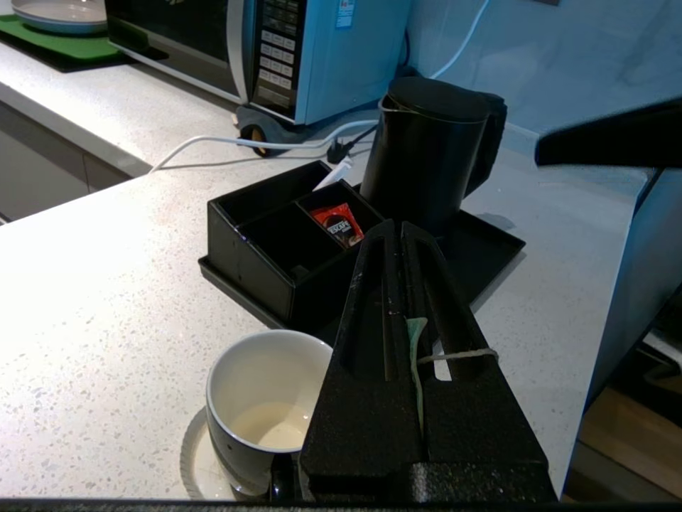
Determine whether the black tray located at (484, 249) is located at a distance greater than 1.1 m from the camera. No.
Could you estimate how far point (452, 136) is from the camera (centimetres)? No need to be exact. Approx. 48 cm.
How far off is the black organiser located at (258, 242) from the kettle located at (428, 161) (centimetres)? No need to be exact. Approx. 20 cm.
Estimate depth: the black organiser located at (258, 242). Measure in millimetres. Approx. 465 mm.
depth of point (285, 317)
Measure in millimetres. Approx. 437 mm.
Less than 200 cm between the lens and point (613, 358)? Yes.
